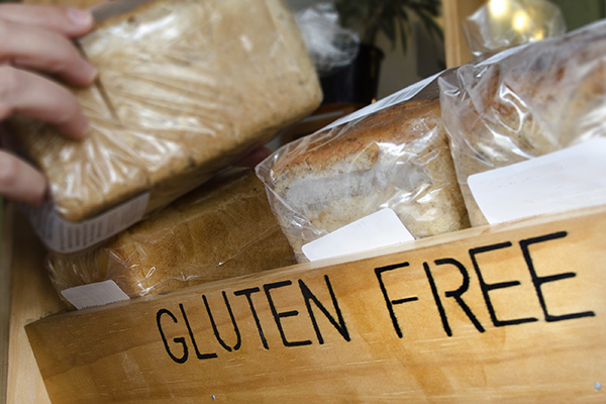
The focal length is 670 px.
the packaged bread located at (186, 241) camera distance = 55.6 cm
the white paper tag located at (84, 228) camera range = 40.9 cm
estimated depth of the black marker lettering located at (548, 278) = 36.5 cm
